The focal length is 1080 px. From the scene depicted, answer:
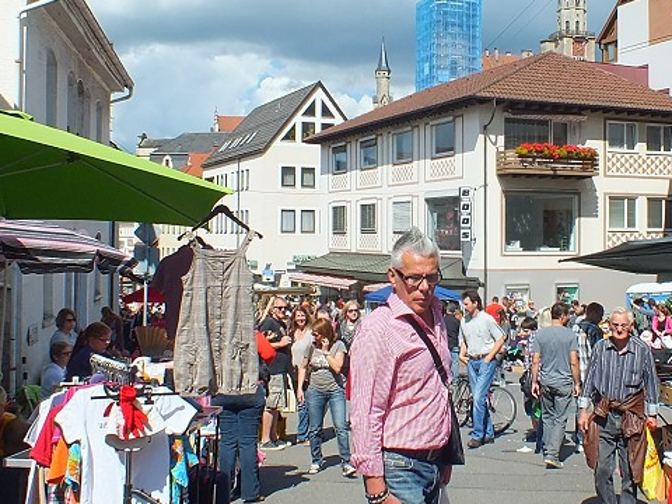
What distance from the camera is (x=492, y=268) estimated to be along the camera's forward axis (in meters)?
38.6

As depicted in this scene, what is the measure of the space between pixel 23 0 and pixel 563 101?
80.2 ft

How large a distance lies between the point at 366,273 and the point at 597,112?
12.6 meters

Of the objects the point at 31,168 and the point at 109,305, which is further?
the point at 109,305

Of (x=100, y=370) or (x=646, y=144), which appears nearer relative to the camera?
(x=100, y=370)

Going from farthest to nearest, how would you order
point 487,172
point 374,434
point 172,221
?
point 487,172, point 172,221, point 374,434

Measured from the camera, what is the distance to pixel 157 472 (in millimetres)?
5464

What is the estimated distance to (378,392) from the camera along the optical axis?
473 cm

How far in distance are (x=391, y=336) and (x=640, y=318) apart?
15458 mm

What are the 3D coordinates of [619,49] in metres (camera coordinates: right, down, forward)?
(13.02, -9.31, 48.06)

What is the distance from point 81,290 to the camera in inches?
1079

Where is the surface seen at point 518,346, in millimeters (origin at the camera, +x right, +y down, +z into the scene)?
(4098, 2116, 23865)

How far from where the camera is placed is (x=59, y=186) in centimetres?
770

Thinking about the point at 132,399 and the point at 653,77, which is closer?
the point at 132,399

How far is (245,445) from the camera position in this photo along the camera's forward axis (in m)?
10.2

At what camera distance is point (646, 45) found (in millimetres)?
45632

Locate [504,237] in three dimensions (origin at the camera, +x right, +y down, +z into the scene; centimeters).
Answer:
(615, -53, 3870)

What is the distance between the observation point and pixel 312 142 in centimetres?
5304

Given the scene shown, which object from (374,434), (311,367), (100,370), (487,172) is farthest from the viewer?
(487,172)

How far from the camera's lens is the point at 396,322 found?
484 centimetres

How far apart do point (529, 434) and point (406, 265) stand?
10.9 m

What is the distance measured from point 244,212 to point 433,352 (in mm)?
53765

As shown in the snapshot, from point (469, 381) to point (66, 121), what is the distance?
10934 mm
